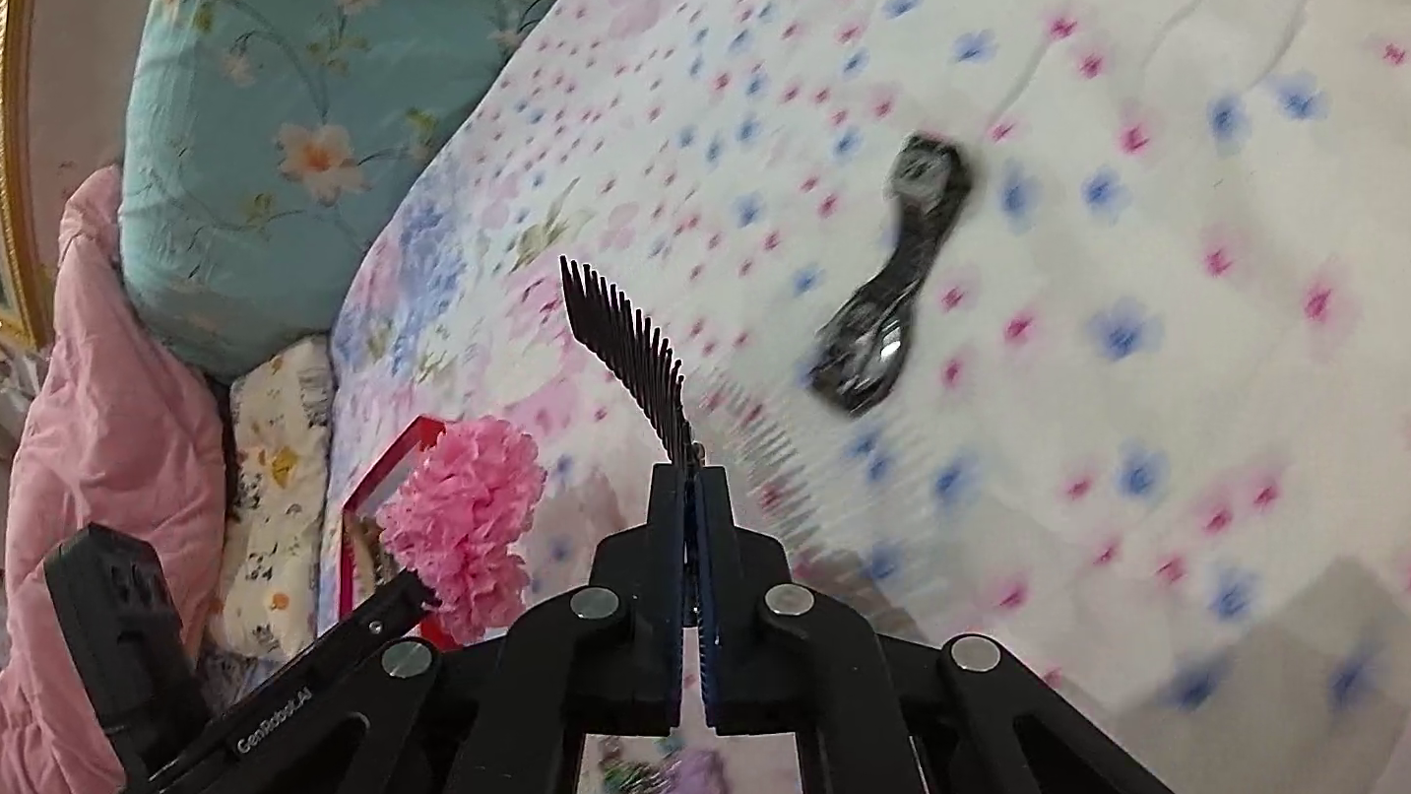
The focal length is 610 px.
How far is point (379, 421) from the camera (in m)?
0.552
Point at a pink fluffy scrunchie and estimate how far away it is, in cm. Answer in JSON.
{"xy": [468, 499], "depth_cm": 21.0}
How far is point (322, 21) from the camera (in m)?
0.404
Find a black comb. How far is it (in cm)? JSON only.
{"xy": [605, 321], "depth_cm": 18.9}
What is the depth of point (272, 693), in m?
0.119
